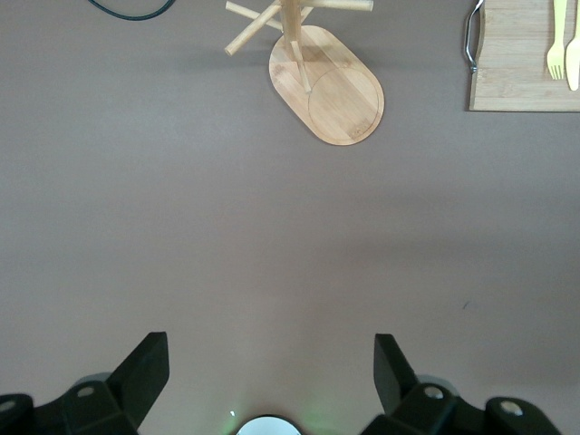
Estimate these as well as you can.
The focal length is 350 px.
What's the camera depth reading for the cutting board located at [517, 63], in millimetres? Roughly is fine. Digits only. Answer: 572
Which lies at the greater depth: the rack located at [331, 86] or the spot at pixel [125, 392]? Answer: rack located at [331, 86]
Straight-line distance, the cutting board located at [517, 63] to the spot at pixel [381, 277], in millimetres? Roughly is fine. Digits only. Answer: 428
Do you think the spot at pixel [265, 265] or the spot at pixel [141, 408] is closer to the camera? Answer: spot at pixel [141, 408]
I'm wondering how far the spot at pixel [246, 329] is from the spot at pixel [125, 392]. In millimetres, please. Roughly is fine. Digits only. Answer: 597
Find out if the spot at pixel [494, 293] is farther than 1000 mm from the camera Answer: no
